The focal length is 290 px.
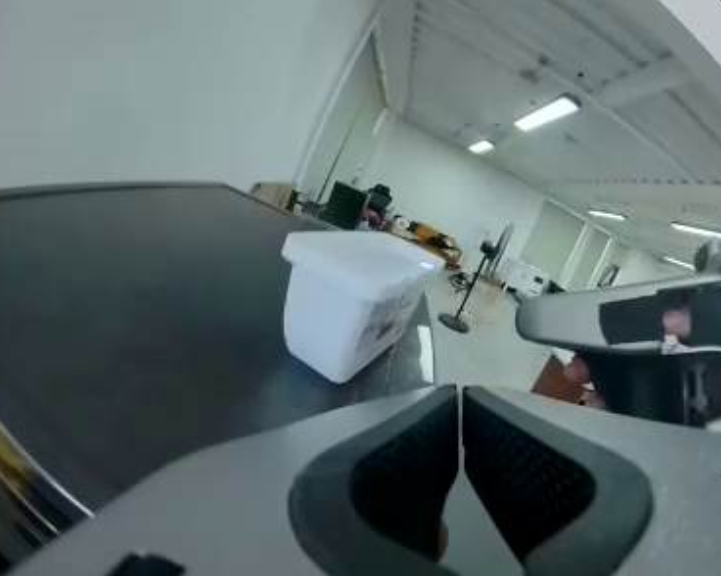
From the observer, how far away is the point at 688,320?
0.07 meters

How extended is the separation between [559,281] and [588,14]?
4.55 m

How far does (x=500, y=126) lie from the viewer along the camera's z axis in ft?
11.43

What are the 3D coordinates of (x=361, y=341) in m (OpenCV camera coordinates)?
(0.000, 0.038, 0.211)

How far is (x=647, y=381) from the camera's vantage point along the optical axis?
10.3 centimetres

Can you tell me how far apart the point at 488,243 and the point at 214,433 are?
3.27 m

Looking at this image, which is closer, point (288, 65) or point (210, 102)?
point (210, 102)

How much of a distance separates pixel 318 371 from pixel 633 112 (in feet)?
10.04

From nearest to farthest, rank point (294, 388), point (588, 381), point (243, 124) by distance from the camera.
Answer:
1. point (588, 381)
2. point (294, 388)
3. point (243, 124)

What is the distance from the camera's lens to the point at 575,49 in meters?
1.36

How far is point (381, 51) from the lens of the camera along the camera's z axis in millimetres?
2580

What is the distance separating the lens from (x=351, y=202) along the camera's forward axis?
3142 mm

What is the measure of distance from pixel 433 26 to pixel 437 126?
218.8 centimetres

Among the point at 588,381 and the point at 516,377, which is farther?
the point at 516,377

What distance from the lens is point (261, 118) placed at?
1285 millimetres

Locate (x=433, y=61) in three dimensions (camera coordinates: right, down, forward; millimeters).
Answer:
(704, -2615, 2758)

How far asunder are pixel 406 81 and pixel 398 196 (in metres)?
1.96

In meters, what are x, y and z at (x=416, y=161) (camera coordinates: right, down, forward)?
(0.880, -2.159, 4.703)

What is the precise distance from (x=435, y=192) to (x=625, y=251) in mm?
3741

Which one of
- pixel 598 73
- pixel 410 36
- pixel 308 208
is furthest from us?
pixel 308 208

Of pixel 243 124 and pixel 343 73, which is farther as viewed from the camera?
pixel 343 73

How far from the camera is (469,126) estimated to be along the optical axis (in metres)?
3.89

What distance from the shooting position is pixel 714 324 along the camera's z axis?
6.4 cm
